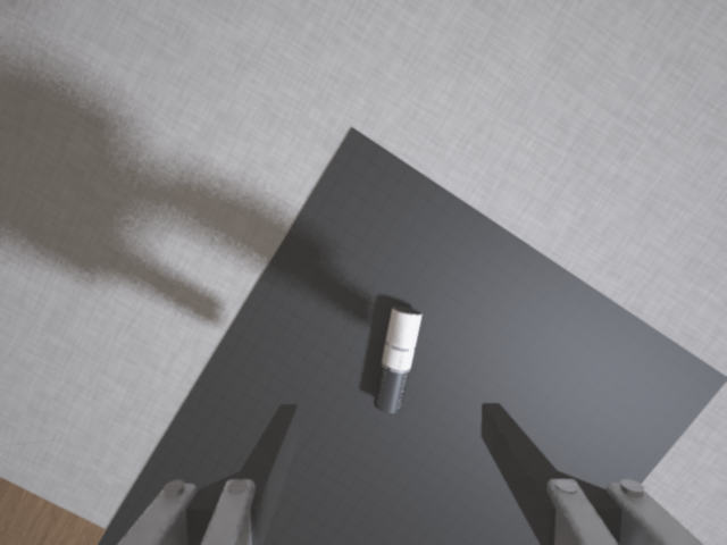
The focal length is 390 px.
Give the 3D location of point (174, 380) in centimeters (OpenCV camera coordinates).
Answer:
(-9.8, 5.6, 20.2)

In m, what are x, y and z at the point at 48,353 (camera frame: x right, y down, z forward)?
(-0.162, 0.042, 0.200)

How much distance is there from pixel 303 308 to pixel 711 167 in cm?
20.6

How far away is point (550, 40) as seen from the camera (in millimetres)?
176

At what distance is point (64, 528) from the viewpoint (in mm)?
1286

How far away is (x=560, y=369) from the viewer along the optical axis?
198mm

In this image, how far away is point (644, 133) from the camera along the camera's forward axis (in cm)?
18.2

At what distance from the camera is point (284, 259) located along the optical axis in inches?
7.53

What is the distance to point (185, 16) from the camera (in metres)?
0.176

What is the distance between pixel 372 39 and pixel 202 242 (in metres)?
0.124

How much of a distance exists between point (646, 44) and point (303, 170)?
16.6cm

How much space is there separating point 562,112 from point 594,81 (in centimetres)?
1.9

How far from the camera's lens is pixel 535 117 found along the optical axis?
0.181 metres

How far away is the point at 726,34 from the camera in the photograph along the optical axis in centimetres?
17.5

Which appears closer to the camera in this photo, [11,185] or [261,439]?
[261,439]

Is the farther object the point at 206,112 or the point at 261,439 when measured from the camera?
the point at 206,112

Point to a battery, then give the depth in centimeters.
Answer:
[397,359], 18.3 centimeters
